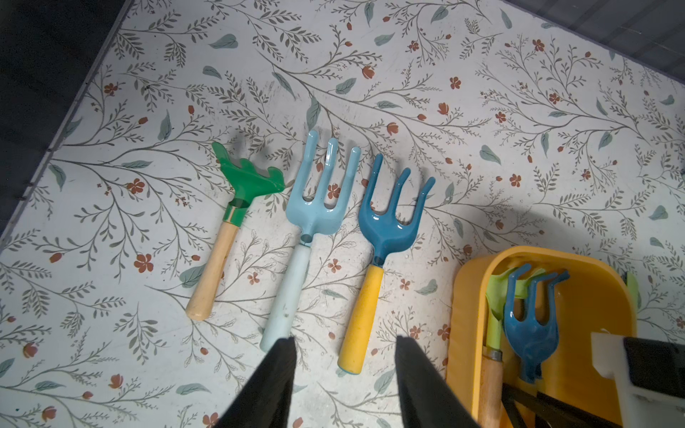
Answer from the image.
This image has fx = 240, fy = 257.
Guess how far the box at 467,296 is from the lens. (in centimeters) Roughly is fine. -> 25 cm
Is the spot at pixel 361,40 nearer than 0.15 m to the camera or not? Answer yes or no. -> No
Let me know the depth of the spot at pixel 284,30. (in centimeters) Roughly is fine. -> 29 cm
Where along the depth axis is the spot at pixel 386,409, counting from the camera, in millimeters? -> 253 mm
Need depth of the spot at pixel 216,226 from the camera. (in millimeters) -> 256 mm
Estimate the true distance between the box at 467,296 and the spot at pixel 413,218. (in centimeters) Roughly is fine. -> 9 cm
